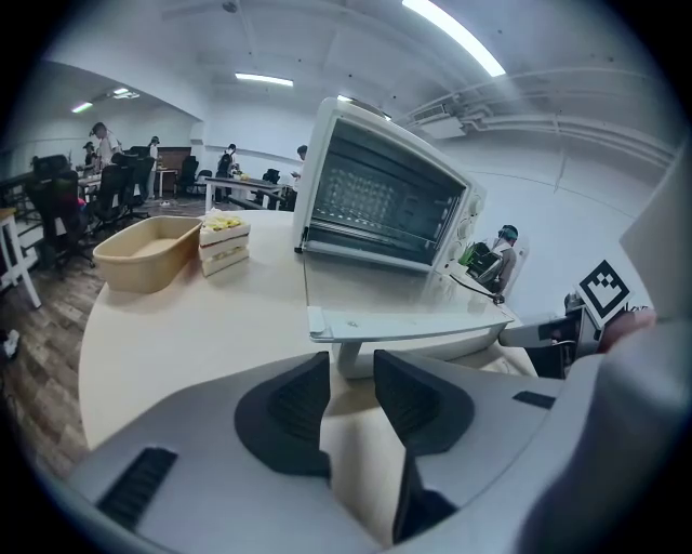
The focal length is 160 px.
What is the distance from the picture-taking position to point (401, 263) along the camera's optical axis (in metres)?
0.36

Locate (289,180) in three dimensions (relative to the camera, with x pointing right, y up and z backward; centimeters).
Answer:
(-149.0, 240.1, -372.3)

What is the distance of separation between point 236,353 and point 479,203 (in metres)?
0.51

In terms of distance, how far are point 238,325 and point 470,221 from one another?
1.616 ft

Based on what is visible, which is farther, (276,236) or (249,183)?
(249,183)

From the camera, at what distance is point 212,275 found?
178 millimetres

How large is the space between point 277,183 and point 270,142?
1084mm

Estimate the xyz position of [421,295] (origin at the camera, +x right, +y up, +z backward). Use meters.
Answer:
(0.143, -0.043, -0.299)

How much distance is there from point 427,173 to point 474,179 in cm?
11.4

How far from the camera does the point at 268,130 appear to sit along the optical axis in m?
2.94

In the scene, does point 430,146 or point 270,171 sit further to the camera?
point 270,171

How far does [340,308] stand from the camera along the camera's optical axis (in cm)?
20.2

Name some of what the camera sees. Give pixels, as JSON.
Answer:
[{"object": "handle post", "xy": [351, 354]}]

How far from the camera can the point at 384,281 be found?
1.005ft

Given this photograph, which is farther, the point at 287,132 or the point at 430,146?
the point at 287,132

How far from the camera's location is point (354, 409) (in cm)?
10.2

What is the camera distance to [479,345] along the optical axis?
0.625ft

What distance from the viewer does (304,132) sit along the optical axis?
3201mm
